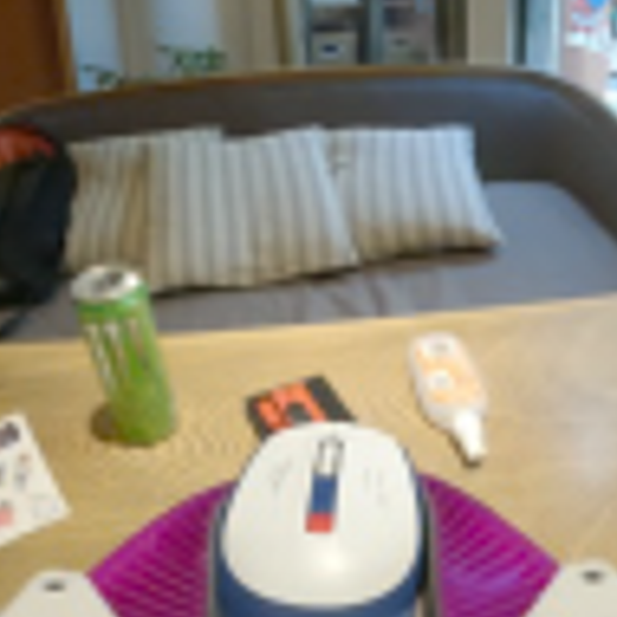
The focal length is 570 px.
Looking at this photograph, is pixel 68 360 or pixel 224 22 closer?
pixel 68 360

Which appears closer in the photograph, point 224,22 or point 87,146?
point 87,146

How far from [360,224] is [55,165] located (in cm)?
82.7

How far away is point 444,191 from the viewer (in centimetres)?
119.2

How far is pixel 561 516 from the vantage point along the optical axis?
0.38m

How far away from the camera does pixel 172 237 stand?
45.90 inches

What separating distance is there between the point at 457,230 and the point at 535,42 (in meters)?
1.42

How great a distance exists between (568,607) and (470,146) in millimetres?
1423

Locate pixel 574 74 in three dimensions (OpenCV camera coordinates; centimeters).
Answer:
(104.7, -90.2, 191.7)

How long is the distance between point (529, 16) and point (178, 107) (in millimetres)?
1507

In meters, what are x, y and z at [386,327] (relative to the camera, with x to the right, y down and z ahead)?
(0.083, 0.021, 0.604)

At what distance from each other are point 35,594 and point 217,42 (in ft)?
9.38

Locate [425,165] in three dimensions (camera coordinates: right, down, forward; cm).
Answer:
(26.8, -32.5, 125.4)

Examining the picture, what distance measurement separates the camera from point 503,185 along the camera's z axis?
136.9 cm

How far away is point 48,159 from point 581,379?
4.533 feet

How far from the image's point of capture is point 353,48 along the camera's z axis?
2433 millimetres

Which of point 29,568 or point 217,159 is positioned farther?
point 217,159

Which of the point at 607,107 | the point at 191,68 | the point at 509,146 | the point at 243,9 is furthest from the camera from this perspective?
the point at 243,9

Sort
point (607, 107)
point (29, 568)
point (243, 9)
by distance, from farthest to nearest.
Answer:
1. point (243, 9)
2. point (607, 107)
3. point (29, 568)

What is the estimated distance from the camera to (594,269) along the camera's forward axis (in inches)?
41.94

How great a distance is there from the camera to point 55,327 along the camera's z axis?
1044 mm

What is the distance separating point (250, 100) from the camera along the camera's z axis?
141.5 cm

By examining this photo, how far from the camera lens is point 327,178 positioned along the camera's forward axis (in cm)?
125.7
